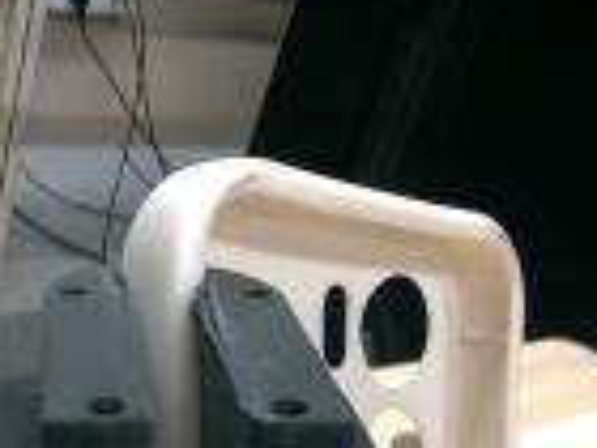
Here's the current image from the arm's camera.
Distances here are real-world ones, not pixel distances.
(1) Determine the distance from the spot at x=2, y=117 to the spot at x=113, y=249. No need to be exact.
Solution: The 3D distance between the spot at x=2, y=117 and the spot at x=113, y=249 comes to 0.6 metres.
(2) Are the camera and the spot at x=483, y=198 separated by more than 2 metres?
Solution: No
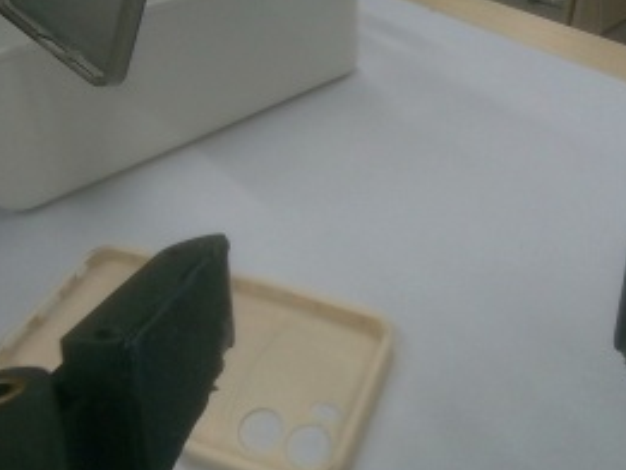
(3) Determine the distance from the spot at x=452, y=392 to the spot at x=207, y=185. No need to be exact.
Solution: The 3D distance between the spot at x=452, y=392 and the spot at x=207, y=185 comes to 0.2 metres.
(4) Are the camera and the spot at x=545, y=267 separated by more than 0.5 metres?
Solution: No
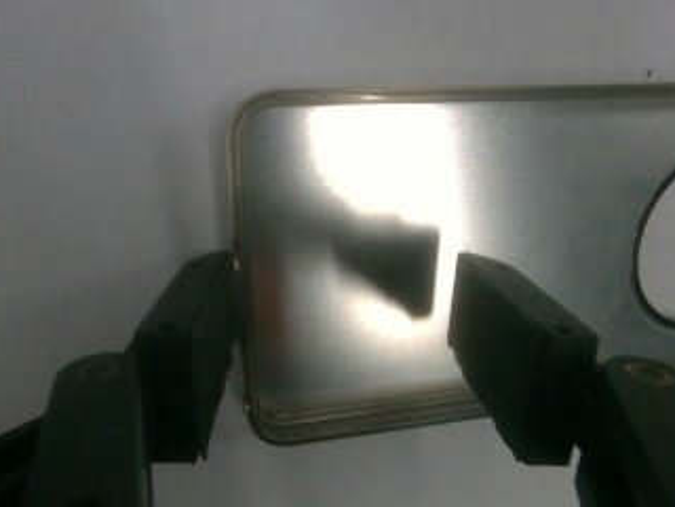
(5) Are the camera and the dark phone case located at x=488, y=243 separated by more than 0.07 metres?
Solution: Yes
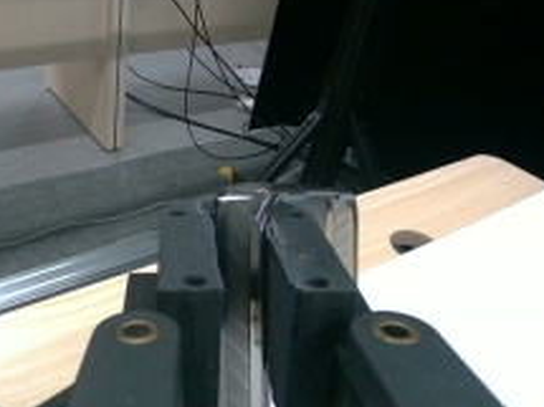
(6) Are the camera and the thin case located at x=246, y=322 separated by more than 0.08 metres?
Solution: Yes
